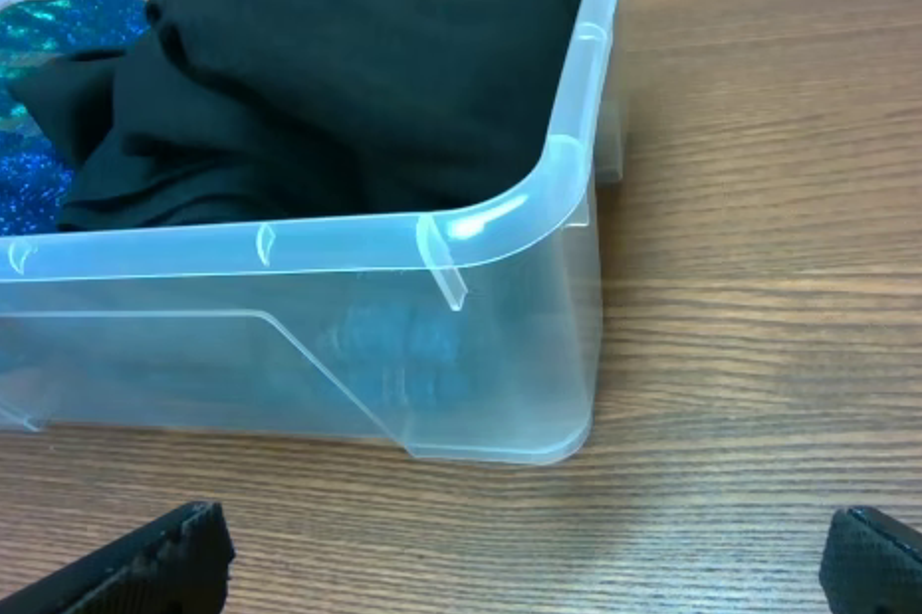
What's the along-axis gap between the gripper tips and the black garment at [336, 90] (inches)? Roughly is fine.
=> 5 in
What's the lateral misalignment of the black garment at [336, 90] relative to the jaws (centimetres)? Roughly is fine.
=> left: 6 cm
